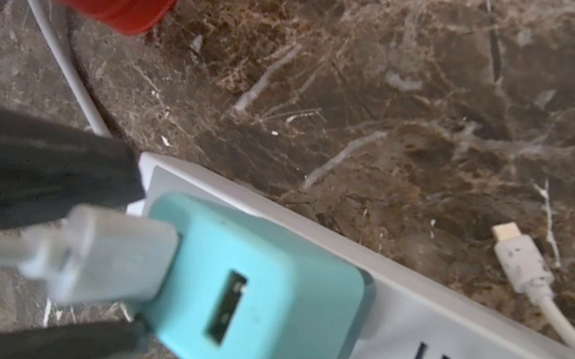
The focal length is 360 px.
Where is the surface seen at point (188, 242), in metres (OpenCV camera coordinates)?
(-0.019, 0.012, 0.074)

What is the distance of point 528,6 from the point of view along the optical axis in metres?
0.113

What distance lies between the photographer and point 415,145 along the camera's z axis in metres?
0.128

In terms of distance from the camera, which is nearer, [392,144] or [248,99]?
[392,144]

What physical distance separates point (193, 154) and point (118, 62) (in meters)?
0.086

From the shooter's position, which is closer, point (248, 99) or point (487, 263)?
point (487, 263)

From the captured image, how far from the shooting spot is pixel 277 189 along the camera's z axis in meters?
0.163

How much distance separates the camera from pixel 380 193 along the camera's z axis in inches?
5.26

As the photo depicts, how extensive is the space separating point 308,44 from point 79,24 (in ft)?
0.606

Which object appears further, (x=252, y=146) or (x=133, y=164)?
(x=252, y=146)

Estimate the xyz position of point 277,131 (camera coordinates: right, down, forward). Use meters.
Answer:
(-0.003, -0.019, 0.167)

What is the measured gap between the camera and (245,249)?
70mm

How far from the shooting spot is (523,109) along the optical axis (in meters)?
0.109

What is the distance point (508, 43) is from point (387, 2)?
0.049 meters

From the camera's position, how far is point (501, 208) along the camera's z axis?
0.354 feet

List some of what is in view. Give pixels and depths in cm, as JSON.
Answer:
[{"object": "teal charger", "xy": [289, 300], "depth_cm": 6.5}, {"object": "white USB plug", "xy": [111, 255], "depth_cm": 6.4}]

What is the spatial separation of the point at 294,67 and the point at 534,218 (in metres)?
0.112

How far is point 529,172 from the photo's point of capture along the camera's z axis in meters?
0.105
